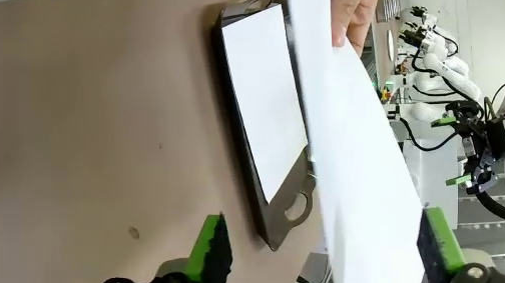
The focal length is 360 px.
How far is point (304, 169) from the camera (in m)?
0.744
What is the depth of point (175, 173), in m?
0.391
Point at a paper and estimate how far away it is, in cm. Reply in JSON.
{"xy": [262, 74], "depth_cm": 58.8}
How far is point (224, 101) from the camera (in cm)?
49.3
